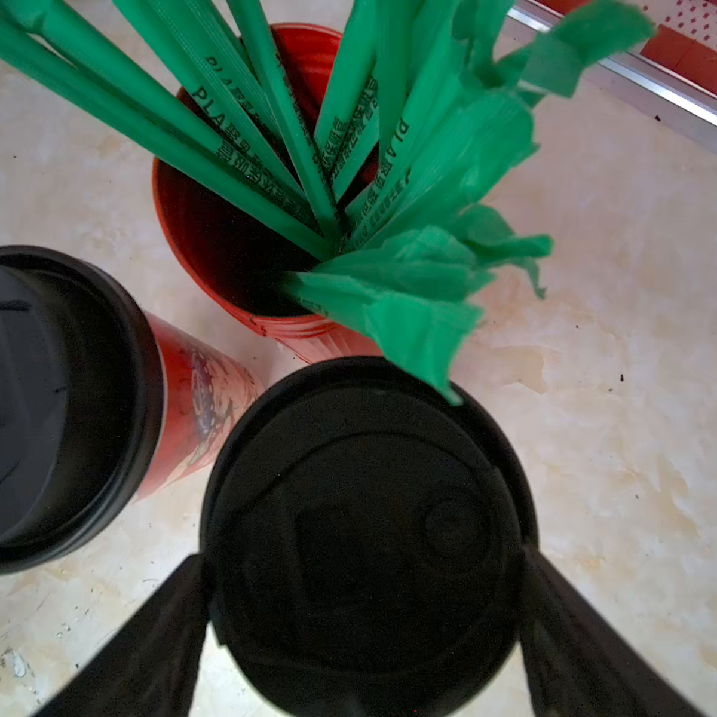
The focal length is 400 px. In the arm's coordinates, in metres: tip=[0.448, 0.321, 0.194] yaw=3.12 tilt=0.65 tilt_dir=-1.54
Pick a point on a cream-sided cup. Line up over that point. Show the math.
Cream-sided cup: at (365, 527)
Spot straight below the gripper: (356, 582)
Gap right in the picture ≈ 0.002 m
Gap up in the picture ≈ 0.012 m
Picture right, in the arm's axes = (cos(yaw), sin(yaw)) = (cos(3.12), sin(3.12)) = (-1.000, 0.022)
Picture up, in the arm's axes = (-sin(yaw), cos(yaw)) = (-0.022, -1.000)
Move = gap right × picture right + gap up × picture up = 0.002 × (-1.000, 0.022) + 0.012 × (-0.022, -1.000) = (-0.002, -0.012) m
New position = tip + move = (0.448, 0.321) + (-0.002, -0.012) = (0.446, 0.309) m
Length of the move = √((-0.002)² + (-0.012)²) = 0.012 m
Lined up before the move (within 0.02 m)? 0.012 < 0.02, so yes
